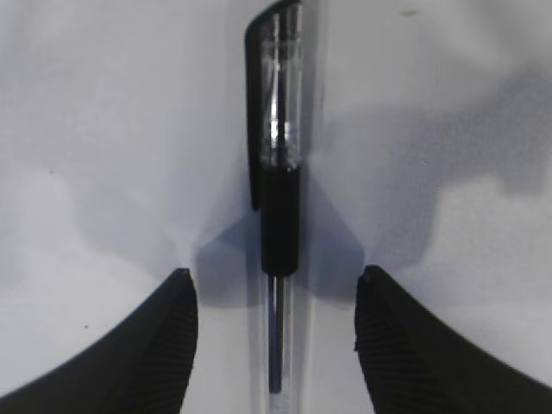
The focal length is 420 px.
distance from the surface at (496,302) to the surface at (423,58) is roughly 2.9 inches
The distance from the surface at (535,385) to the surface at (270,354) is 3.3 inches.
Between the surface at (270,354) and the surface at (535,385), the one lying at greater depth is the surface at (270,354).
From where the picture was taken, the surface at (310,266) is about 4.8 inches away.
